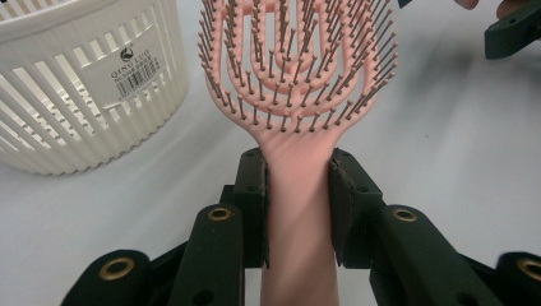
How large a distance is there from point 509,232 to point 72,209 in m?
0.275

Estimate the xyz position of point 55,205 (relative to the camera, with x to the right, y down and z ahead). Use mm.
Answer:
(-134, 33, 171)

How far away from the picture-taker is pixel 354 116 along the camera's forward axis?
9.0cm

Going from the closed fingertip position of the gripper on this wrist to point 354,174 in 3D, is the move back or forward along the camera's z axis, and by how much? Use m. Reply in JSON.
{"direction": "back", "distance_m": 0.030}

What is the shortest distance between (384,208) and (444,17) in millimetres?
368

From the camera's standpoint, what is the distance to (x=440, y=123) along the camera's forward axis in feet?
0.753

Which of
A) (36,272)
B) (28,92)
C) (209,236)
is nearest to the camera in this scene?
(209,236)

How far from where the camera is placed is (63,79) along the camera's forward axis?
13.0cm

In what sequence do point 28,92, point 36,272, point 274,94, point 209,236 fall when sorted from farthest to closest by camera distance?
point 36,272, point 28,92, point 274,94, point 209,236

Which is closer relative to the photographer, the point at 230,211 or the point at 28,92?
the point at 230,211

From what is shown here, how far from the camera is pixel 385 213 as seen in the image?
7.1 cm

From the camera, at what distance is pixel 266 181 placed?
90 mm

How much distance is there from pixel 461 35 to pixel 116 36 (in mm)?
350

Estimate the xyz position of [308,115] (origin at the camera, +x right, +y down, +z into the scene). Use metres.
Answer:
(0.012, -0.012, 0.090)

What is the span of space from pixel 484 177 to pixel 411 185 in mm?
57

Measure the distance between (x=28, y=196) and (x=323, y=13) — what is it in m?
0.203

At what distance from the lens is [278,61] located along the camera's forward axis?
9.1 centimetres

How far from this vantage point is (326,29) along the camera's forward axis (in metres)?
0.096

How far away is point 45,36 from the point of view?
11.5 cm

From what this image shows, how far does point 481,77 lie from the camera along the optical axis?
26.9 cm

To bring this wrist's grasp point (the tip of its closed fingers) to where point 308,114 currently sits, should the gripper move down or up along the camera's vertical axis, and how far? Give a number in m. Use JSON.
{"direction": "up", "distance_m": 0.020}

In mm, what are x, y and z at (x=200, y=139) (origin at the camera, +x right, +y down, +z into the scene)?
(-52, -10, 208)

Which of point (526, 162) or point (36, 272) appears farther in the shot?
point (526, 162)

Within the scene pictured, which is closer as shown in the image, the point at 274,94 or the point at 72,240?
the point at 274,94

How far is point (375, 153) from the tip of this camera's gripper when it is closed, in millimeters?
117

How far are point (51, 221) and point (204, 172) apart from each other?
94 millimetres

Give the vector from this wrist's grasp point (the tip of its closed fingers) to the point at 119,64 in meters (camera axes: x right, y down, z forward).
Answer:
(-0.091, -0.055, 0.034)
